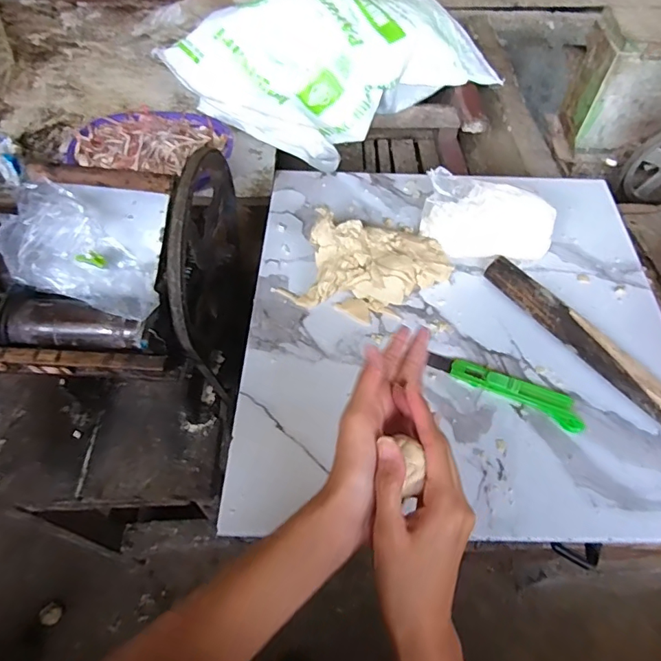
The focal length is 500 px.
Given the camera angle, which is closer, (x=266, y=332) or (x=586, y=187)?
(x=266, y=332)

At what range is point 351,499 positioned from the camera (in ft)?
1.012

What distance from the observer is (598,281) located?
60.8 centimetres

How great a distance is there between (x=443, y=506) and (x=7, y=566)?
130.7 cm

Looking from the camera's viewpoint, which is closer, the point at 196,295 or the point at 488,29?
the point at 196,295

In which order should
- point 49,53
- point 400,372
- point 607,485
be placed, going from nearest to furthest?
point 400,372 → point 607,485 → point 49,53

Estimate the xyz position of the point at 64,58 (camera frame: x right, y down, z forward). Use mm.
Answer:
(-659, -678, 1224)

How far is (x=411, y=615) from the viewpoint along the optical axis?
29.4 centimetres

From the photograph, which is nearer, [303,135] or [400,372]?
[400,372]

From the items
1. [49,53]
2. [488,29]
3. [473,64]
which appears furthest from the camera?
[488,29]

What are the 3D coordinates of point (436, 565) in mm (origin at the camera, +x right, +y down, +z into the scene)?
(62, 134, 296)

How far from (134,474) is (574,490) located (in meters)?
0.556

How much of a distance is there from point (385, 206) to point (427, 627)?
1.710ft

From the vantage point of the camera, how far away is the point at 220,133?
1.001 m

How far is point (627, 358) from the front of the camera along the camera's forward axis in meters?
0.522

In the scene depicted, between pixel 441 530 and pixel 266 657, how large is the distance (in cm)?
93.5

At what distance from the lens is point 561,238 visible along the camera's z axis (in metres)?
0.646

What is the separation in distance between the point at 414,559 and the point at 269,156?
94.0 centimetres

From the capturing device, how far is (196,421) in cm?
74.9

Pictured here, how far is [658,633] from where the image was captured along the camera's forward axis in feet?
3.883

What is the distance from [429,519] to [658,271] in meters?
0.522

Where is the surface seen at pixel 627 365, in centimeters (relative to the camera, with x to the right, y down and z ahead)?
(31.7, 3.7, 51.8)

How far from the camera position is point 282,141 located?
992 millimetres
